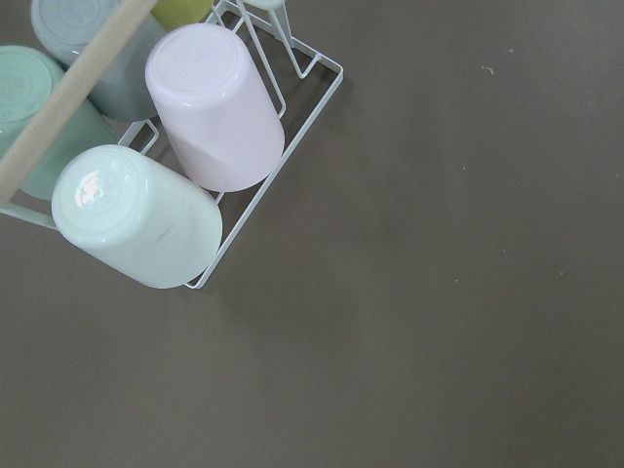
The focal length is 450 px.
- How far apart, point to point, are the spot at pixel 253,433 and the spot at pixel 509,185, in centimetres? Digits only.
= 29.2
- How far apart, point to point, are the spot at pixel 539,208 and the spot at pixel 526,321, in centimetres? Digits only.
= 9.4
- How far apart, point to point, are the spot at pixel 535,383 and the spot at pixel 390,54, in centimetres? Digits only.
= 30.2
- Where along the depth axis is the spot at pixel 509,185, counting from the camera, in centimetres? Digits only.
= 38.0
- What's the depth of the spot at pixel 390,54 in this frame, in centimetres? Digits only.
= 40.5
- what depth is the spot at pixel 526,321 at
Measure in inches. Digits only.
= 14.3
